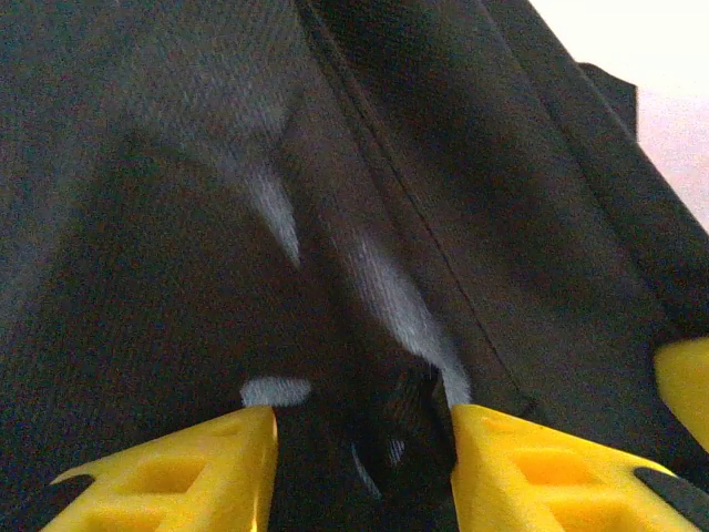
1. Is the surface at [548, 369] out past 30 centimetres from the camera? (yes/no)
No.
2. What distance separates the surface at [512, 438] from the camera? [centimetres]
7.4 centimetres.
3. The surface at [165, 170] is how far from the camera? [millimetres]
91 millimetres.
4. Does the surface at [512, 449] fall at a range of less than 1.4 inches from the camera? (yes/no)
No.
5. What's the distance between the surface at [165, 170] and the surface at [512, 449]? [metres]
0.085 metres.
